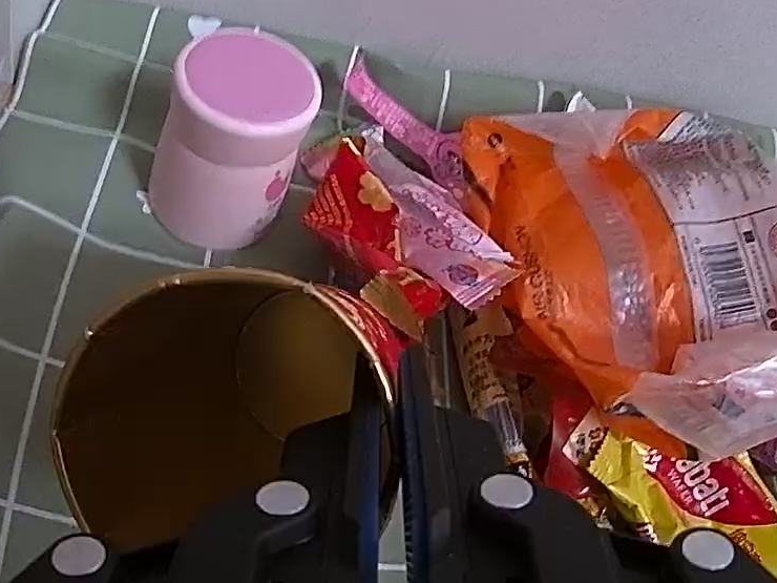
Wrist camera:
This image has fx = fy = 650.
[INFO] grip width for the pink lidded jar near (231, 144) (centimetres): 4.5
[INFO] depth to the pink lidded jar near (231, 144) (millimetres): 196
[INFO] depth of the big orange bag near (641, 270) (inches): 7.6
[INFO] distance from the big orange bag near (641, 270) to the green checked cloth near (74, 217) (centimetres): 19.6
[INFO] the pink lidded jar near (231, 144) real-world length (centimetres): 8.2
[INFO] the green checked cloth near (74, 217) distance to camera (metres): 0.217
